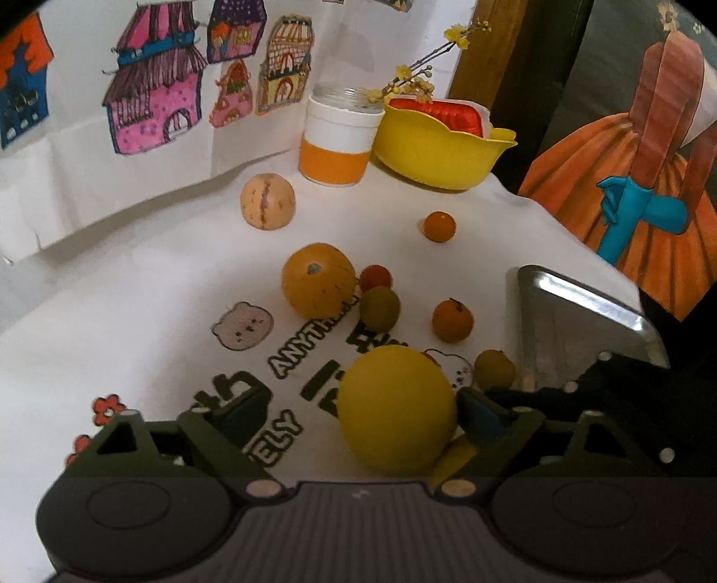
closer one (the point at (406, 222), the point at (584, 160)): The point at (406, 222).
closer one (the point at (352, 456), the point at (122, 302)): The point at (352, 456).
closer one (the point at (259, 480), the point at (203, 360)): The point at (259, 480).
